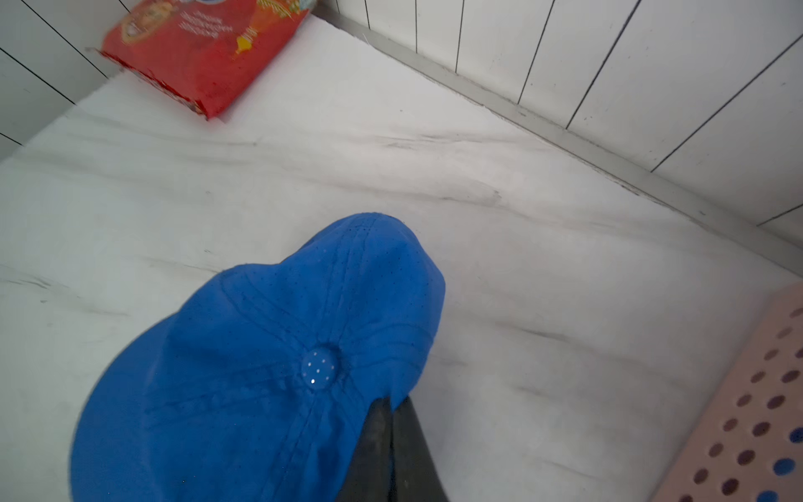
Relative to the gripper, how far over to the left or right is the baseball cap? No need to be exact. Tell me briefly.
It's 56mm to the left.
